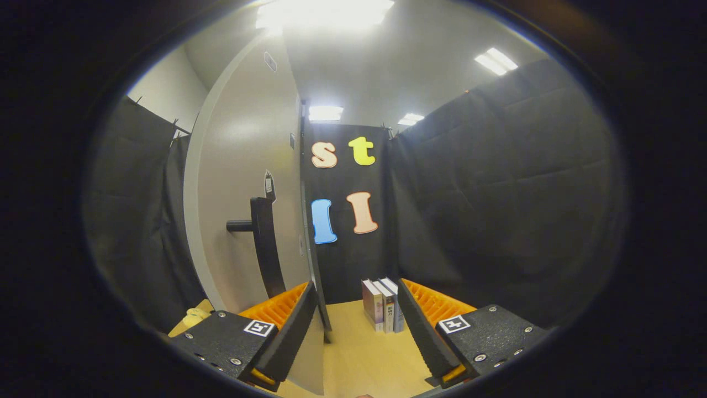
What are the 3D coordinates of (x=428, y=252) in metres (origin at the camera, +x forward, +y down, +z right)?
(1.007, 0.365, 0.434)

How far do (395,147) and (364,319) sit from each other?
1.27 meters

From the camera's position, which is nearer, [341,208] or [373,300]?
[373,300]

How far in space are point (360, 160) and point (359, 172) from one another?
0.10 m

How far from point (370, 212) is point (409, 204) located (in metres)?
0.27

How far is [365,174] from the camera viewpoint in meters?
1.24

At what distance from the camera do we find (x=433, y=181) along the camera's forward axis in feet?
3.11

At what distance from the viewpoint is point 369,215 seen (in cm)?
122.5

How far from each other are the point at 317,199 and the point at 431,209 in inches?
28.96

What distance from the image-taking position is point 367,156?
4.116 feet

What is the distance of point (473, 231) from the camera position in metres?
0.71

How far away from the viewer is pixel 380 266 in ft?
3.98

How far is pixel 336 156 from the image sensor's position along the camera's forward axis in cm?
121.8

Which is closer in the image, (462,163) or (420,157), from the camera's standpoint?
(462,163)

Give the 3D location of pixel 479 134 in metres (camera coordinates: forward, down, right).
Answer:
(0.599, -0.340, 0.539)

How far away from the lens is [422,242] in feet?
3.46

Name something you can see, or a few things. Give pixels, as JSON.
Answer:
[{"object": "light wooden tabletop", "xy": [358, 354]}, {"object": "pale grey cabinet door", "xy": [242, 166]}, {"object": "black bar handle", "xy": [265, 249]}]
